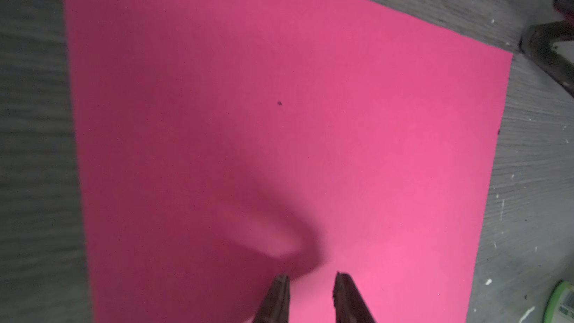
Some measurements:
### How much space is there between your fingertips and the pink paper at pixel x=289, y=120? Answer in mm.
approx 64 mm

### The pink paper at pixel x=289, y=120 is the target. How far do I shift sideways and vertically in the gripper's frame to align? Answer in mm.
left 7 mm; up 61 mm

